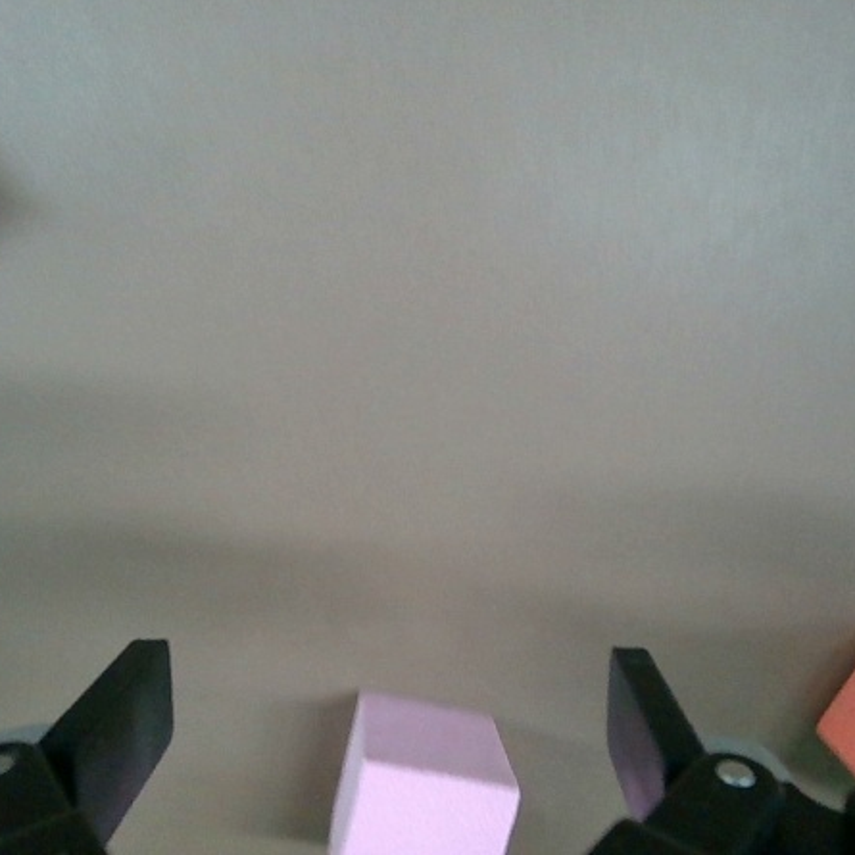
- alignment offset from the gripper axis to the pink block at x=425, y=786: 0.2 inches to the right and 3.2 inches down
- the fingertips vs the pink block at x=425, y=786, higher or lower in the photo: higher
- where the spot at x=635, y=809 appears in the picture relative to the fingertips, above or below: below
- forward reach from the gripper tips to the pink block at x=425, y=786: 3.5 inches
